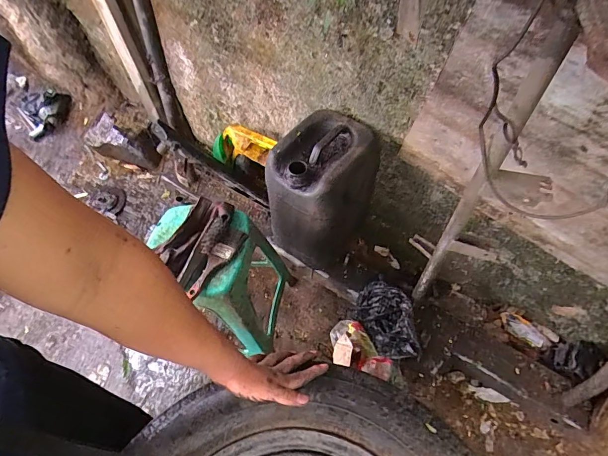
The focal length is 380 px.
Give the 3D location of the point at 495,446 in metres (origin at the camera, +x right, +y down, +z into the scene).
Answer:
(0.520, 0.593, 1.022)

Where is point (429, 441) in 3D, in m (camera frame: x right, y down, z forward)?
(0.163, 0.277, 0.488)

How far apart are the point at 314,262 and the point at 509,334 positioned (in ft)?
2.076

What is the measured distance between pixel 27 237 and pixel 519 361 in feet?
3.760

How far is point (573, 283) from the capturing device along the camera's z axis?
38.53 inches

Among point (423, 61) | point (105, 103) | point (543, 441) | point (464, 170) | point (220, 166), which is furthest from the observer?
point (105, 103)

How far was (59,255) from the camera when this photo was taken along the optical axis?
27.8 cm

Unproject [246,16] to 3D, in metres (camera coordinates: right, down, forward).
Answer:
(-0.142, -0.517, 0.923)

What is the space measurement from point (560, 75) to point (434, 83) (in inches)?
9.11

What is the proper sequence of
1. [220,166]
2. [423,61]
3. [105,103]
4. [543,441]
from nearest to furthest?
1. [423,61]
2. [543,441]
3. [220,166]
4. [105,103]

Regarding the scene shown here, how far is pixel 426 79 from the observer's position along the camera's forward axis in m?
0.808

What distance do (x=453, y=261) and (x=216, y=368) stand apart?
0.928m

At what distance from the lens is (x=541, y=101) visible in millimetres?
683

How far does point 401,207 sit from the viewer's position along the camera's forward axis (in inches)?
45.55

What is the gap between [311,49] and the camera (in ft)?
2.975

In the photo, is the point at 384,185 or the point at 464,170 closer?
the point at 464,170

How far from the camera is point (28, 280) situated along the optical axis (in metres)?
0.267

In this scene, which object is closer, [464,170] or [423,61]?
[423,61]

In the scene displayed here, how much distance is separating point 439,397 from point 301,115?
3.047 ft

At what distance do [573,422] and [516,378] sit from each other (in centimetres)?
15.5

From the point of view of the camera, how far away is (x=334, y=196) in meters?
0.958

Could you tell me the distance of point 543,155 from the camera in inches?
30.43
